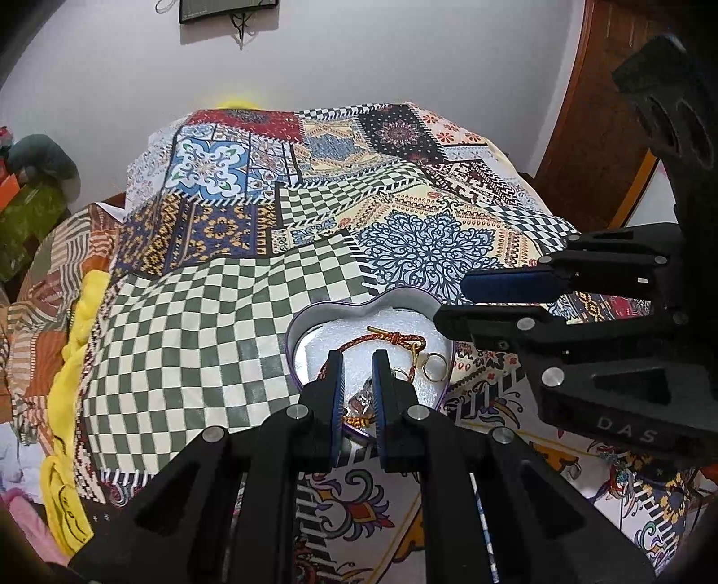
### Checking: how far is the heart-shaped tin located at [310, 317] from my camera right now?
170 mm.

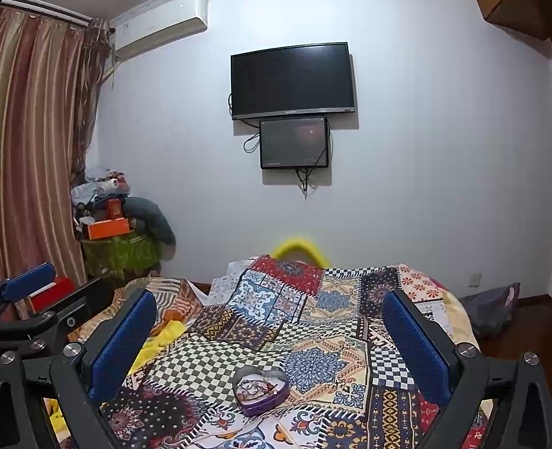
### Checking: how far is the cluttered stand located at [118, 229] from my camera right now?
1485 mm.

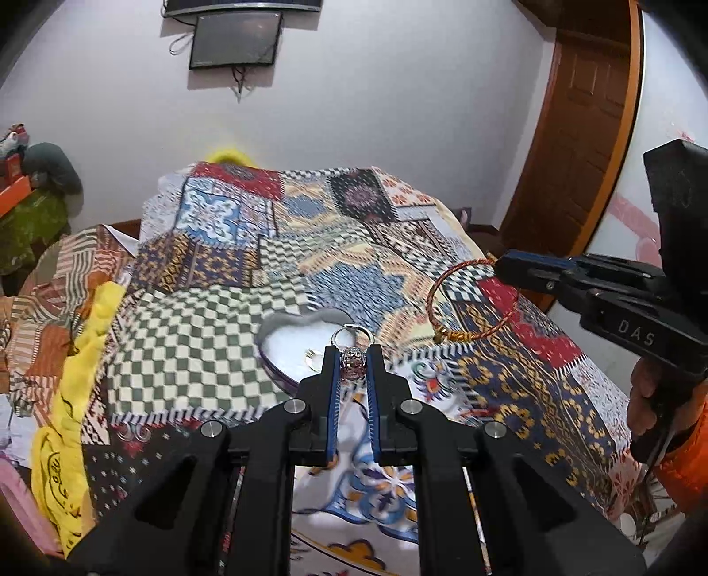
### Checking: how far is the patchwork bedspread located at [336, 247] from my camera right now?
442 mm.

